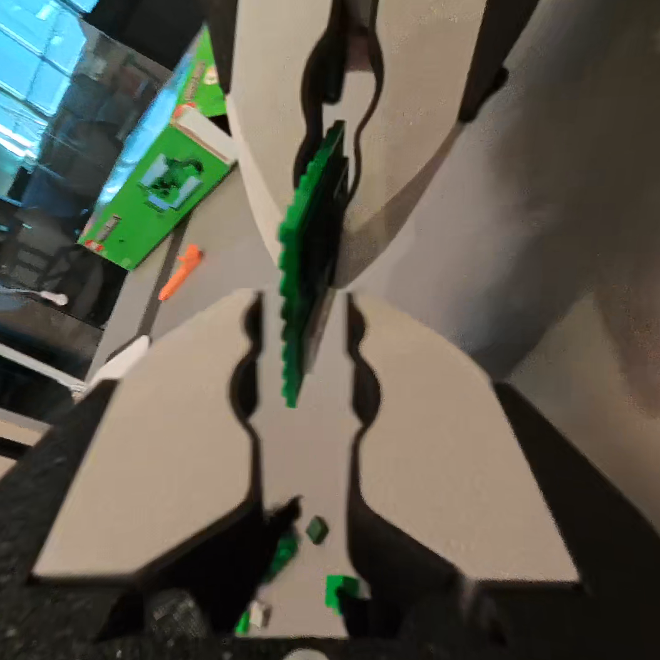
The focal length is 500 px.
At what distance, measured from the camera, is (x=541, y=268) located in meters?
0.176

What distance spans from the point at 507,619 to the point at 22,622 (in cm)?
5.6

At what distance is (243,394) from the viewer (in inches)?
3.85

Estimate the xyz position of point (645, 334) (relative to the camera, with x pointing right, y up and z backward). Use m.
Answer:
(0.084, -0.001, -0.142)

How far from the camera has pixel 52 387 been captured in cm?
366.6

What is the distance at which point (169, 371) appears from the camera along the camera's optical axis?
0.312 feet

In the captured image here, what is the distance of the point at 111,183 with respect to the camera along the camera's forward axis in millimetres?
649

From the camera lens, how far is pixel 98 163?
12.296 ft

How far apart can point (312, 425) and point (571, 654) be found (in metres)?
0.179

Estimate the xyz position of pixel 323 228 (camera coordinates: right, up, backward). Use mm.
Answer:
(-3, 27, -134)

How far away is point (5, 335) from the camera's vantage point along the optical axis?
350.6cm

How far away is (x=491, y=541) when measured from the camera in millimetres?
68

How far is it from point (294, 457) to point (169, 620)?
0.580 feet

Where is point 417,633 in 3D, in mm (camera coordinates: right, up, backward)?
(9, -34, -57)

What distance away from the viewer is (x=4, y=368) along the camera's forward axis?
11.362 feet
